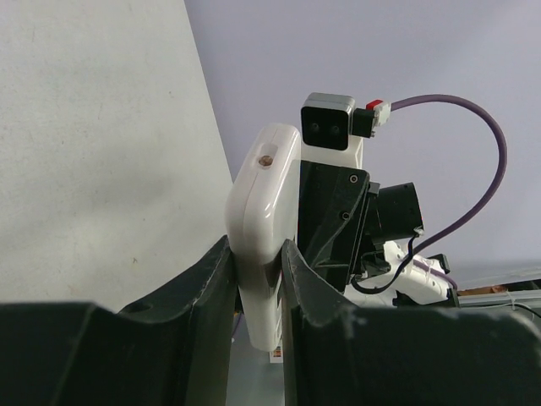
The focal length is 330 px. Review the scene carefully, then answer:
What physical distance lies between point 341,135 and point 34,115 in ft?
0.966

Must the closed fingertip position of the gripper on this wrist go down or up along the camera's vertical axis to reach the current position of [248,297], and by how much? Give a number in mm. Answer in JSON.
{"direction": "down", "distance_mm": 22}

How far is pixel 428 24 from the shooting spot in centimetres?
65.9

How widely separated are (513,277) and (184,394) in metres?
0.962

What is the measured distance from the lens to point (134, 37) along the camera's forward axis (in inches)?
19.98

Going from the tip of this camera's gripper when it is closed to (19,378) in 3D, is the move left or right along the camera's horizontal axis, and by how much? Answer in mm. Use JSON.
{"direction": "left", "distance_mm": 18}

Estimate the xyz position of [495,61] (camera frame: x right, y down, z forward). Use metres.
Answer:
(0.455, -0.291, 0.658)

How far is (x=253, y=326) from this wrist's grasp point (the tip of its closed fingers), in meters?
0.044

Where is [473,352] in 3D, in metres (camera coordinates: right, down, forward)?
(0.019, 0.014, 0.031)

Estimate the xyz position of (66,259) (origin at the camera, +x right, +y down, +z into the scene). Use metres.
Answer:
(-0.203, 0.053, 0.331)

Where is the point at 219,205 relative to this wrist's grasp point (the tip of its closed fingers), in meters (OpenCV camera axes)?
(-0.101, -0.021, 0.566)

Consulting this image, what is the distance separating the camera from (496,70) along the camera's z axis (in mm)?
663

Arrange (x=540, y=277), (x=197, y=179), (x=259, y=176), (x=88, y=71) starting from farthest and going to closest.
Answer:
1. (x=540, y=277)
2. (x=197, y=179)
3. (x=88, y=71)
4. (x=259, y=176)

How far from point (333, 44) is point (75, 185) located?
0.589 m

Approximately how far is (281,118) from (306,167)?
53.3 centimetres

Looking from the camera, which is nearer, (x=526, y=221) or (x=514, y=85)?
(x=514, y=85)

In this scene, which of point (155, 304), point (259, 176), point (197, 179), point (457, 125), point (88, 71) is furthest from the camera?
point (457, 125)

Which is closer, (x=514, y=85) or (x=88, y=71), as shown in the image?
(x=88, y=71)

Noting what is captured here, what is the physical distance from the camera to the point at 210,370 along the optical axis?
0.299ft

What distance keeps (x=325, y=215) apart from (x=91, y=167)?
0.285 metres

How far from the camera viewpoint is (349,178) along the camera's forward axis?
0.260 metres

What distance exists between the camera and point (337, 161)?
285 mm

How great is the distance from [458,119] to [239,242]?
2.459ft

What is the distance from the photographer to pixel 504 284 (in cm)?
82.4

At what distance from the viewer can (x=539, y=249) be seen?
30.39 inches

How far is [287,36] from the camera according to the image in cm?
71.9
